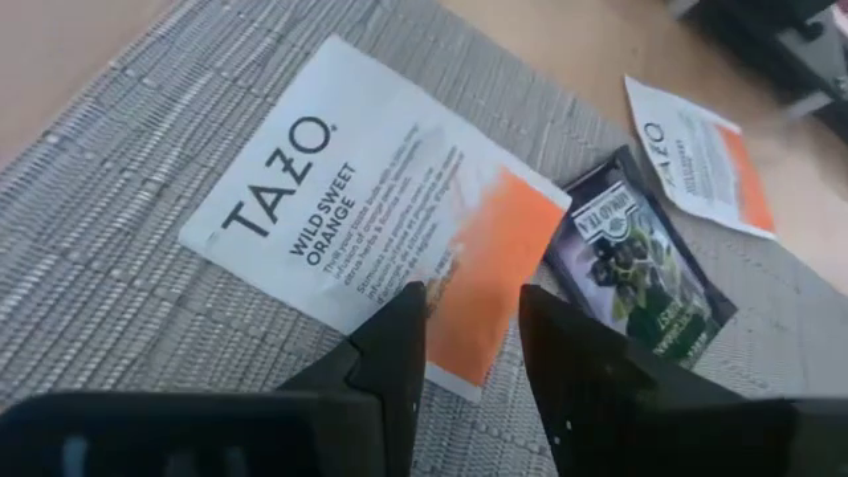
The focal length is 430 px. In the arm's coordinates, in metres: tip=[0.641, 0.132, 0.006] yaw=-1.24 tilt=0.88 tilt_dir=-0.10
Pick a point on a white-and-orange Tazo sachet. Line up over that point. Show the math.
White-and-orange Tazo sachet: pixel (378, 212)
Going straight down, the gripper lands at: (466, 312)
Error right in the picture ≈ -0.027 m
Error up in the picture ≈ 0.021 m
Picture right, in the arm's axes = (cos(yaw), sin(yaw)) = (cos(-1.24), sin(-1.24)) = (0.325, -0.946)
Picture up, in the arm's axes = (-sin(yaw), cos(yaw)) = (0.946, 0.325)
Move = error right × picture right + error up × picture up = -0.027 × (0.325, -0.946) + 0.021 × (0.946, 0.325) = (0.011, 0.032) m
Goal = tip + move = (0.641, 0.132) + (0.011, 0.032) = (0.652, 0.164) m
Distance to move = √(0.011² + 0.032²) = 0.034 m
Lined up before the move (within 0.02 m)? 0.034 ≥ 0.02, so no
